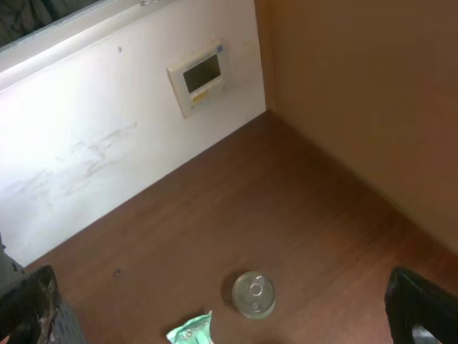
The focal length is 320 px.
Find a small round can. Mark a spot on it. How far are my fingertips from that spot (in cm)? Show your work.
Where the fingertips would meet: pixel (223, 282), depth ≈ 9.5 cm
Small round can: pixel (252, 290), depth ≈ 56.4 cm
Ahead = object depth - fingertip depth = 56.4 - 9.5 = 46.9 cm
Right of the fingertips ≈ 5.0 cm
Down from the fingertips ≈ 18.8 cm
Total distance = √(ahead² + right² + down²) = √(46.9² + 5.0² + 18.8²) = 50.8 cm
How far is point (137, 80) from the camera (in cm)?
57.7
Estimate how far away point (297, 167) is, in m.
0.745
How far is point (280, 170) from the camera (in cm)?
74.9
